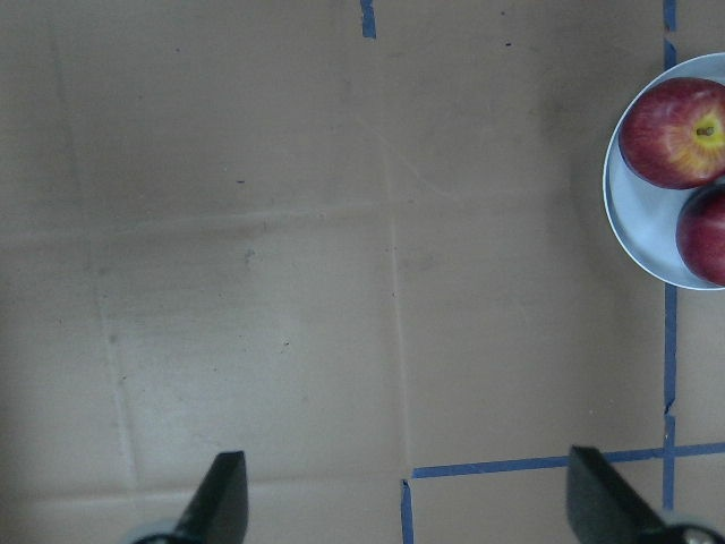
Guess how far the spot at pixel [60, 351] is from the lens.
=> 45.6 cm.
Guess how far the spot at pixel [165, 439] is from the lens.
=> 46.9 cm.
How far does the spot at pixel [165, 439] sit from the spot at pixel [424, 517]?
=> 24.4 cm.
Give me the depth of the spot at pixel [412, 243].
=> 44.1 cm.
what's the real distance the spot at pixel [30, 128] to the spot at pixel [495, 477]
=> 49.6 cm.
